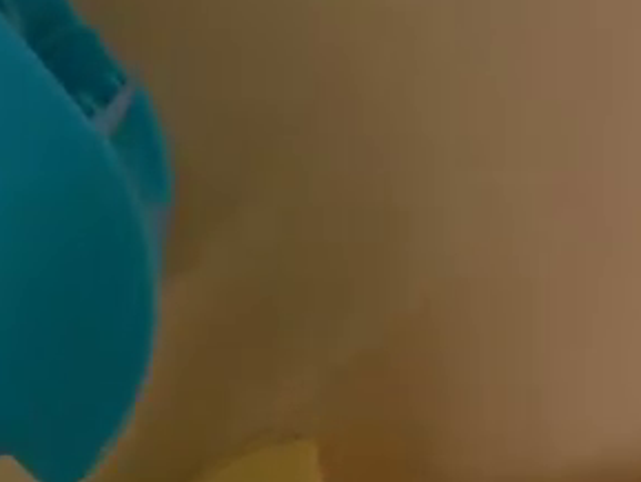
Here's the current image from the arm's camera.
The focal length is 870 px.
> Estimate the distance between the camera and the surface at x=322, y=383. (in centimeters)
9.3 centimetres
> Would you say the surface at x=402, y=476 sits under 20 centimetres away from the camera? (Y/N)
Y
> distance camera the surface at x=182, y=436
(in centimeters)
9.3 centimetres
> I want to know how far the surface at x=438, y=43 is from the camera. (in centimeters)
8.6 centimetres
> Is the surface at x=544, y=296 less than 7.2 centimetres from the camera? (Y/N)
N
